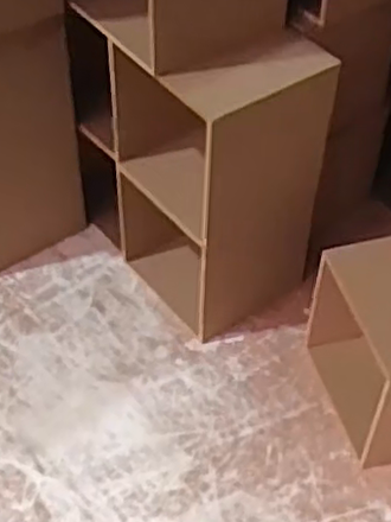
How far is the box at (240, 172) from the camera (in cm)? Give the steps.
Endpoints: (220, 65), (220, 332)
True size ≈ 19.9 cm
Size in the image = 332 - 65 = 267 px
Focal length ≈ 790 px
Distance from the camera = focal length * true size / size in the image = 790 * 19.9 / 267 = 58.9 cm
